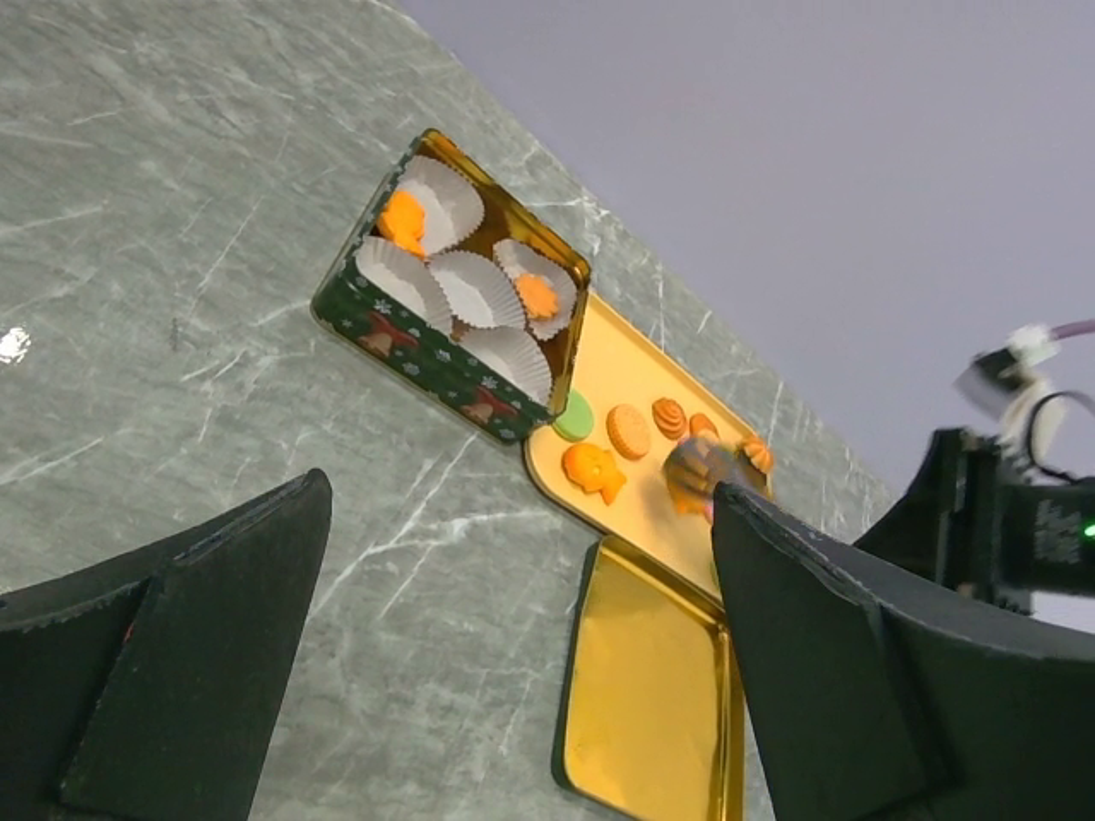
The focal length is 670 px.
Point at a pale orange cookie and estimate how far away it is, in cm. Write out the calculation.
Position in the image: (628, 435)
Edge pixels: (616, 408), (640, 457)
Apparent span = sqrt((640 - 616)^2 + (457 - 408)^2) = 55 px
Real span ≈ 4.6 cm
Distance from the camera = focal length * real span / apparent span = 670 * 4.6 / 55 = 56.0 cm
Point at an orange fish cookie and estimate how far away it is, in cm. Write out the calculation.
Position in the image: (591, 466)
Edge pixels: (582, 488), (605, 450)
Apparent span = sqrt((605 - 582)^2 + (488 - 450)^2) = 44 px
Real span ≈ 3.6 cm
Distance from the camera = focal length * real span / apparent span = 670 * 3.6 / 44 = 54.8 cm
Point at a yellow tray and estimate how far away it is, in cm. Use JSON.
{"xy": [621, 366], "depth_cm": 61.7}
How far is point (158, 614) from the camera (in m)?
0.085
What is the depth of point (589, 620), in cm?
46.4
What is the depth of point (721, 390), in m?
0.740
